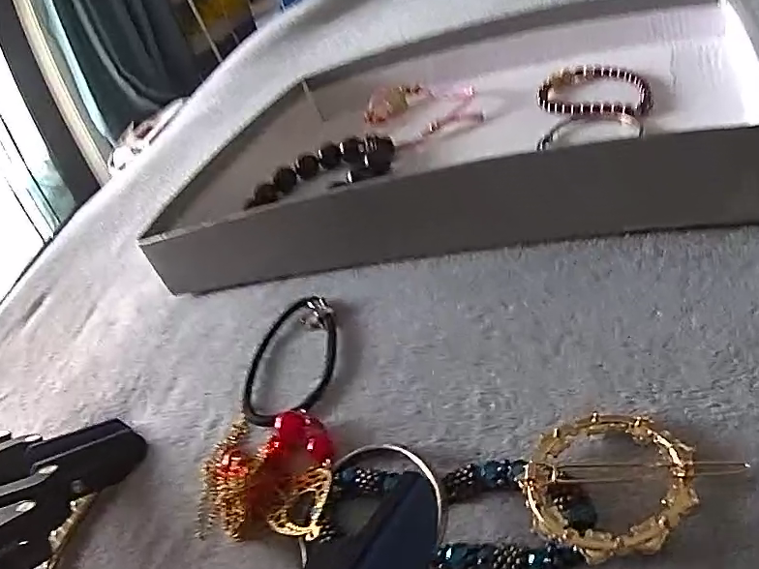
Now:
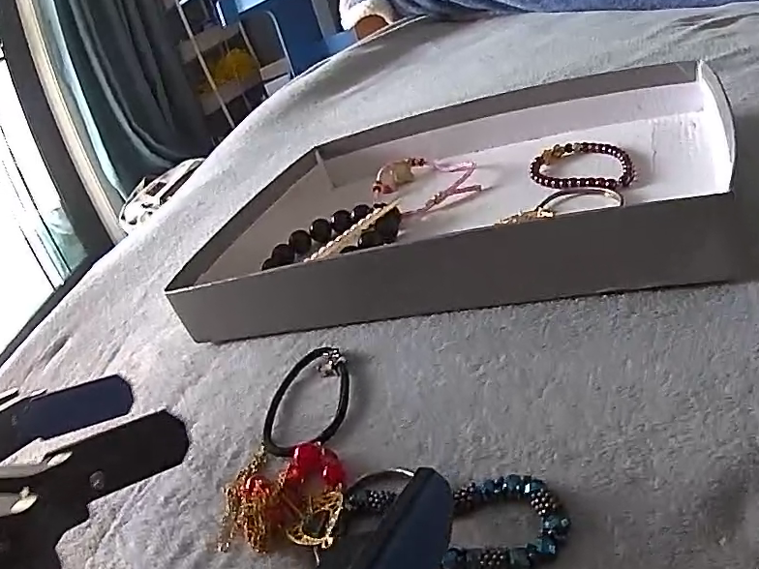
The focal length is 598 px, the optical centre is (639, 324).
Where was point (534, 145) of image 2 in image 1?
[542, 70]
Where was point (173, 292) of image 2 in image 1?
[148, 241]
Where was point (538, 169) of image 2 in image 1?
[546, 96]
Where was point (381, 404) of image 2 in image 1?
[374, 361]
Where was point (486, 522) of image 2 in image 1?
[497, 509]
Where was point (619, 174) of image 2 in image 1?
[636, 101]
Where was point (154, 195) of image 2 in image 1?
[142, 139]
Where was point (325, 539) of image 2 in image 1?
[310, 529]
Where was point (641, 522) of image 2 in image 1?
[682, 509]
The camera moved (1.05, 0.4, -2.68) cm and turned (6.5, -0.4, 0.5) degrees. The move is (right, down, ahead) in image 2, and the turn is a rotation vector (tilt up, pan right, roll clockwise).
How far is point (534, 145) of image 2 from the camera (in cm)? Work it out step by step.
Match in image 1: (542, 70)
Lens distortion: too large to triangulate
Estimated depth ≈ 37.0 cm
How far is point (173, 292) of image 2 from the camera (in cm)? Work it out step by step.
Match in image 1: (148, 241)
Lens distortion: too large to triangulate
Estimated depth ≈ 23.9 cm
